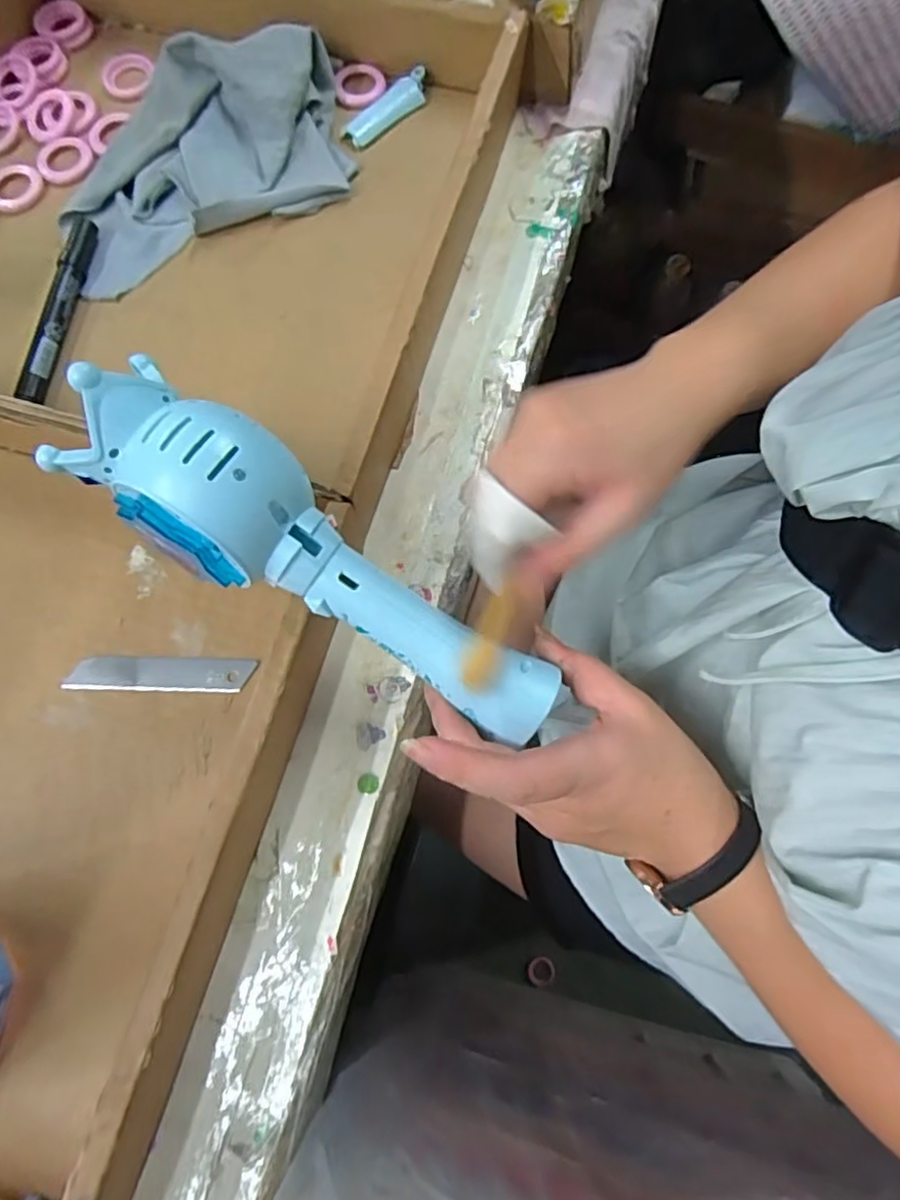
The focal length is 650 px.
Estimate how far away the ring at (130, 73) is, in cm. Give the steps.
Endpoints: (100, 74), (152, 74)
Actual size ~ 3.6 cm
Apparent size = 152 - 100 = 52 px
Distance = focal length * actual size / apparent size = 650 * 3.6 / 52 = 45.0 cm
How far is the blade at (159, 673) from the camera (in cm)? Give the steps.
Endpoints: (70, 673), (251, 677)
Actual size ~ 9.7 cm
Apparent size = sqrt((251 - 70)**2 + (677 - 673)**2) = 181 px
Distance = focal length * actual size / apparent size = 650 * 9.7 / 181 = 34.8 cm
